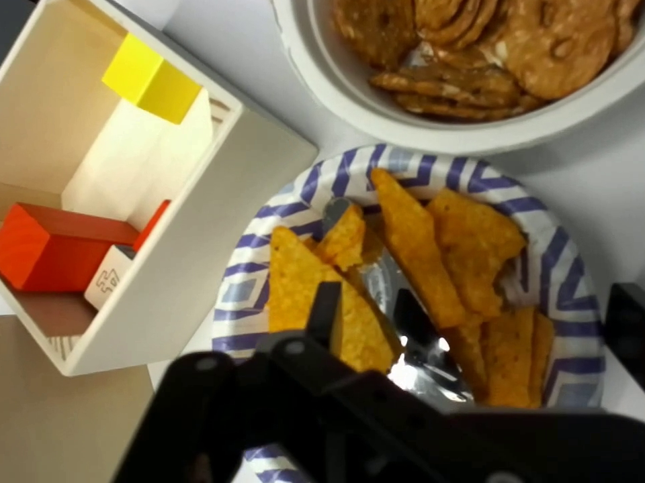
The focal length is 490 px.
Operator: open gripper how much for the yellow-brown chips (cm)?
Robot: approximately 2.8 centimetres
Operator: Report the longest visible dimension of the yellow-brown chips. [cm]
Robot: approximately 4.2 centimetres
